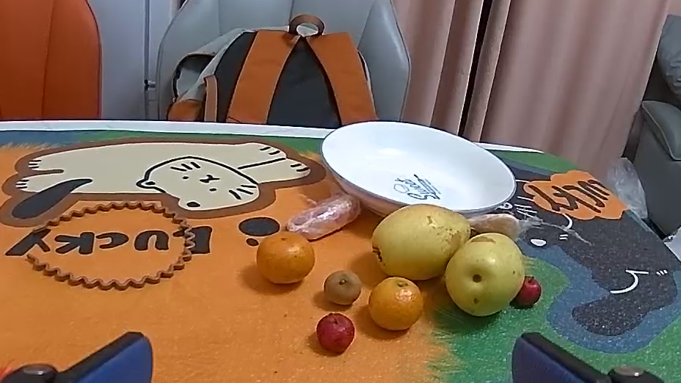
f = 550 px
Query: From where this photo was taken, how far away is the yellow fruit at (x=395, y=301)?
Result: Roughly 38.0 centimeters from the viewpoint.
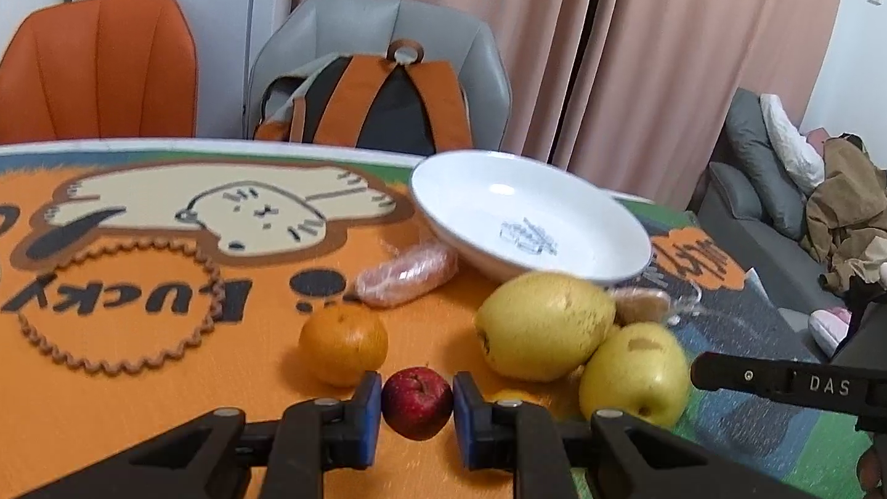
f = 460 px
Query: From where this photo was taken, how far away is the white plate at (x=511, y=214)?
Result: Roughly 41.0 centimeters from the viewpoint.
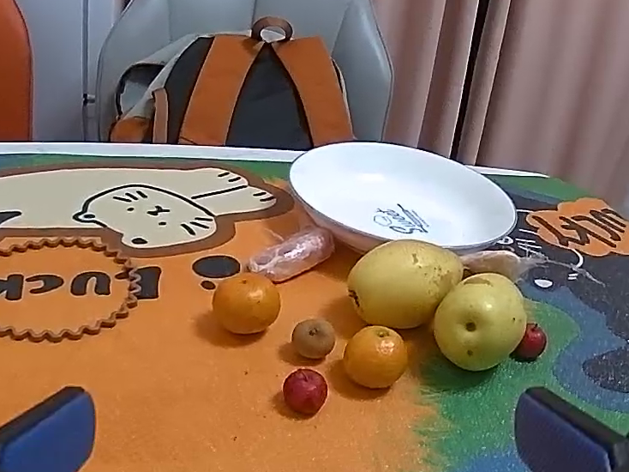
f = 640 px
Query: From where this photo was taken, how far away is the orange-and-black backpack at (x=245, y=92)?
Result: Roughly 91.7 centimeters from the viewpoint.
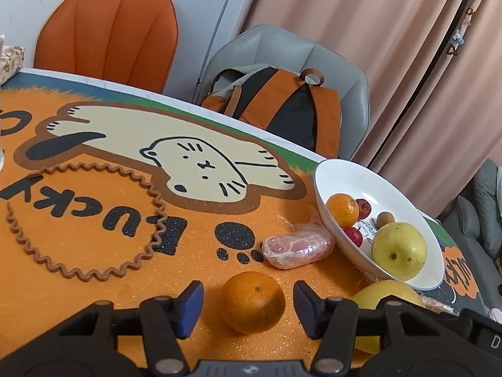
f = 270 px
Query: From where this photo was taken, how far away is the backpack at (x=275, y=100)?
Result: Roughly 60.7 centimeters from the viewpoint.
